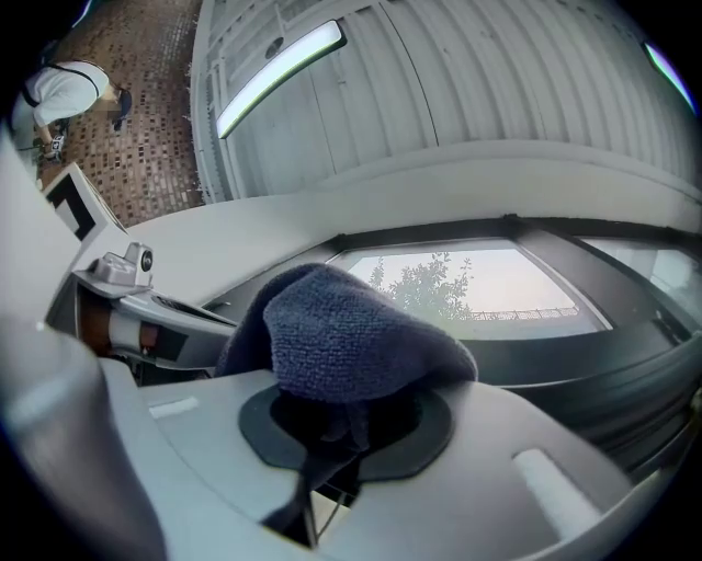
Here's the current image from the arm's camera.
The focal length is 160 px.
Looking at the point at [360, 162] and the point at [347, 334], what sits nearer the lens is the point at [347, 334].
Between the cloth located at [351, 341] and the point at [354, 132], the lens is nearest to the cloth located at [351, 341].
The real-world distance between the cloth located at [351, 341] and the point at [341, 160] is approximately 1338 mm.
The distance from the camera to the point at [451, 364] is 67 mm.
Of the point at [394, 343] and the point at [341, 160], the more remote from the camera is the point at [341, 160].
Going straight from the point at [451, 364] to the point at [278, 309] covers 86 mm.
